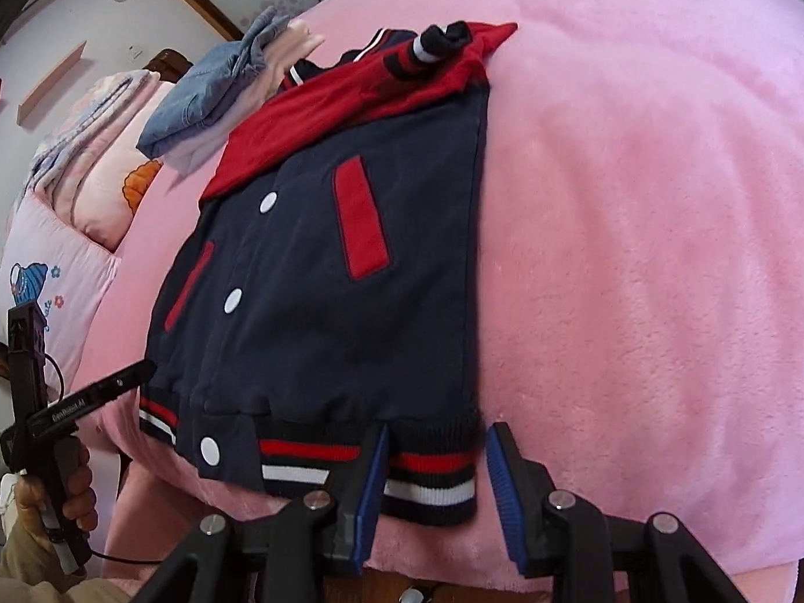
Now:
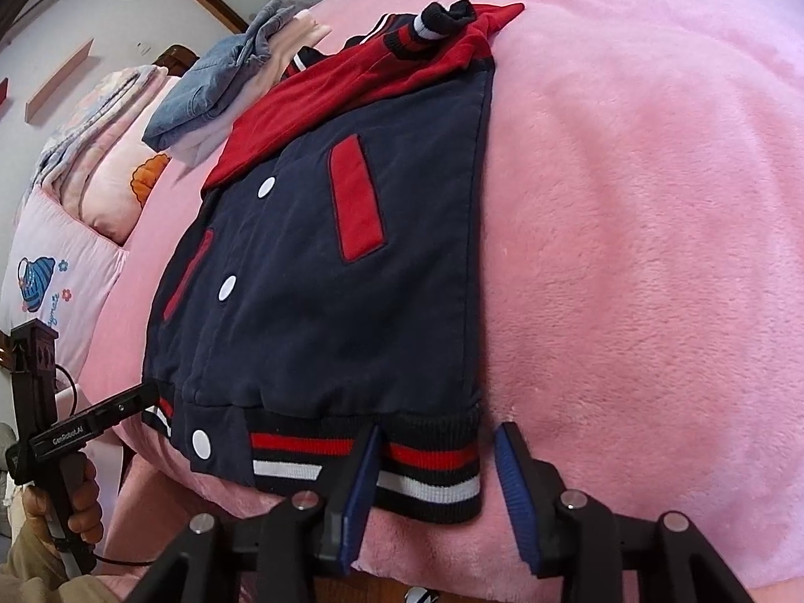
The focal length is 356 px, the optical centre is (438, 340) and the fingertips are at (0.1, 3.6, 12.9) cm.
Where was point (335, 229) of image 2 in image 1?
[341, 248]
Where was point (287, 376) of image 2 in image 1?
[294, 386]
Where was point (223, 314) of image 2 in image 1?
[230, 326]
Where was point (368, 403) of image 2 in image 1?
[370, 410]
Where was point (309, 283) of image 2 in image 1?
[316, 299]
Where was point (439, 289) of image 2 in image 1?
[440, 305]
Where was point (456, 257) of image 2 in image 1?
[455, 276]
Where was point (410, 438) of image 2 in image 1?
[413, 443]
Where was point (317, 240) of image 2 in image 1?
[324, 258]
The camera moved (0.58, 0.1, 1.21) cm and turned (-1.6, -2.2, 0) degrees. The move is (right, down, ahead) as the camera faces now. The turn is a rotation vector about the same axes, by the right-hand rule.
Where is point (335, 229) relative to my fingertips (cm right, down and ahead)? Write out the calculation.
Same point in image 1: (341, 248)
Lens distortion: too large to triangulate
Estimated depth ≈ 14.0 cm
Right of the camera ≈ -4.3 cm
Down from the camera ≈ -4.6 cm
From the fingertips = (right, down, depth) - fingertips = (-4.3, -4.6, 14.0) - (0.1, 3.6, 12.9) = (-4.4, -8.2, 1.1) cm
If I closed now, would that point be between the fingertips? no
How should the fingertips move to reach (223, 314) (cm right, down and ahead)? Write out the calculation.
Same point in image 1: (230, 326)
Lens distortion: large, but it has little effect on this depth
Corrected for the turn = (230, 326) rotated by (1.6, 2.2, 0) degrees = (248, 316)
Disparity in x = 248 - 223 = 25 px
Pixels from centre = 248 - 438 = -190 px
Depth = (focal length × move right - pixels from centre × move ahead) / disparity = (356 × 0.58 - (-190) × 1.21) / 25 = (206.48 - (-229.9)) / 25 = 436.38 / 25 = 17.5 cm
Right of the camera ≈ -12.2 cm
Down from the camera ≈ -1.5 cm
From the fingertips = (right, down, depth) - fingertips = (-12.2, -1.5, 17.5) - (0.1, 3.6, 12.9) = (-12.3, -5.1, 4.6) cm
If I closed now, would that point be between the fingertips? no
